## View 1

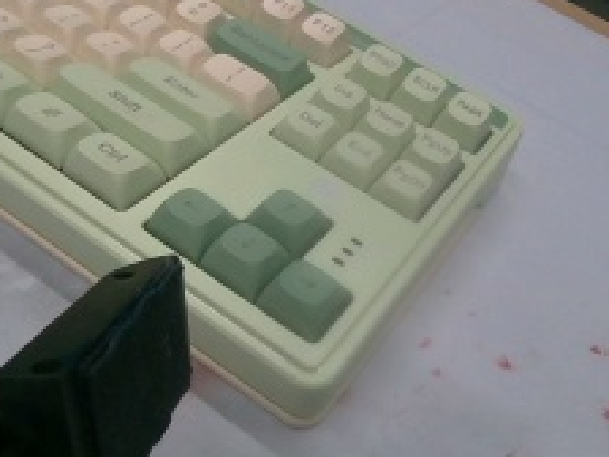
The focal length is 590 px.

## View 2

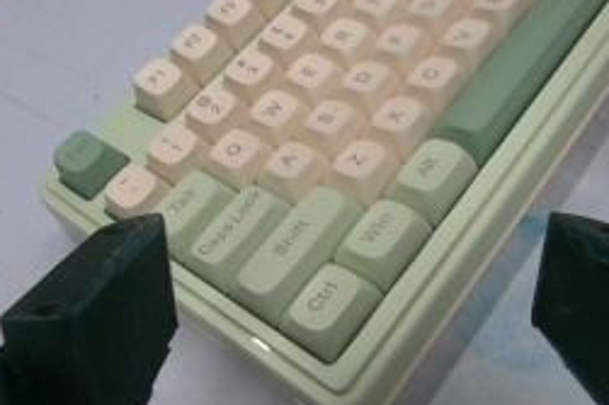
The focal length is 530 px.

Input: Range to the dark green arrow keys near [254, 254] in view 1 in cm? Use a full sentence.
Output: Measured from the camera, the dark green arrow keys near [254, 254] in view 1 is 15.4 cm away.
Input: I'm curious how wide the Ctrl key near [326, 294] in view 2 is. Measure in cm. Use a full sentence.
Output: The breadth of the Ctrl key near [326, 294] in view 2 is about 2.2 cm.
